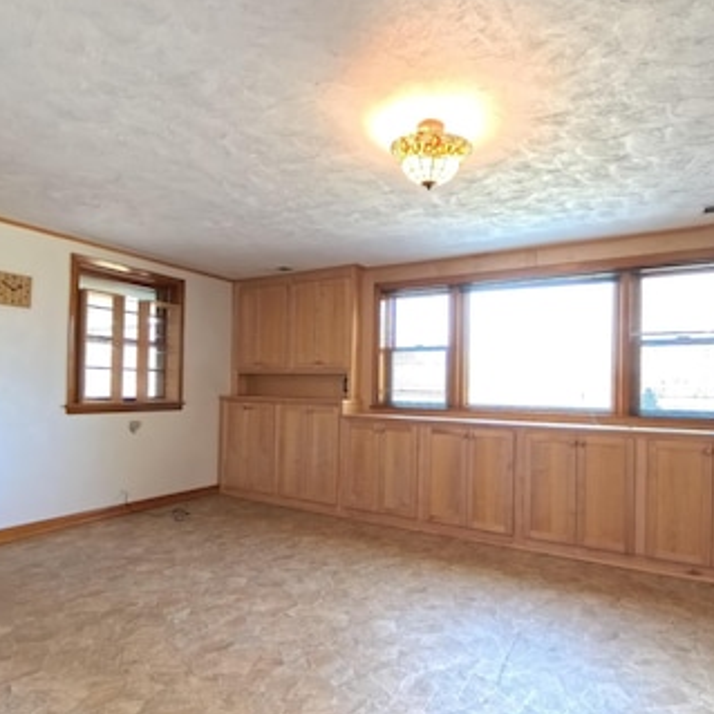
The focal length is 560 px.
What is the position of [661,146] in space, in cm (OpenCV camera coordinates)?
(152, -102, 272)

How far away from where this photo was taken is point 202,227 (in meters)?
4.37

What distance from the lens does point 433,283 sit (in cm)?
523

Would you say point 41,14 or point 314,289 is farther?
point 314,289

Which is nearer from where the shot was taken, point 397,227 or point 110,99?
point 110,99

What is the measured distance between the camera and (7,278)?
4.38 metres

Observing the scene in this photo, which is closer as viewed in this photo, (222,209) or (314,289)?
(222,209)

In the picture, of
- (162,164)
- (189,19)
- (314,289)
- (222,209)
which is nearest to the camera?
(189,19)

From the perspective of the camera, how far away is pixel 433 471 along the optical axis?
470cm

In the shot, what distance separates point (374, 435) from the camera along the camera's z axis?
5090mm

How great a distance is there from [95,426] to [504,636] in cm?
393

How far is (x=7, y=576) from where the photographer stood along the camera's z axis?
3551mm

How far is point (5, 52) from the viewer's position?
219cm

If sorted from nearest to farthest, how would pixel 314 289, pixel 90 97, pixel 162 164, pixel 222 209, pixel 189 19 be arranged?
pixel 189 19
pixel 90 97
pixel 162 164
pixel 222 209
pixel 314 289

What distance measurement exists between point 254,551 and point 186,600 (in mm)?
980

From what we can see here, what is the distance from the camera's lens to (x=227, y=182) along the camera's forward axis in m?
3.42

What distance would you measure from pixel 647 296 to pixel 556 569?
7.26 feet

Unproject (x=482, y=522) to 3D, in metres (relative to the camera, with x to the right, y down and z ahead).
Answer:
(1.04, 1.37, 4.37)

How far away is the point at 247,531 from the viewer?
15.4ft

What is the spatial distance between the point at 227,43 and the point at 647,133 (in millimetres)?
1901

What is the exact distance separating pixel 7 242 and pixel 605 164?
4202mm

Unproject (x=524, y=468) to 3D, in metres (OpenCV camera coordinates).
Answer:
(1.33, 0.90, 4.22)

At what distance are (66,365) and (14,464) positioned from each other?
34.3 inches
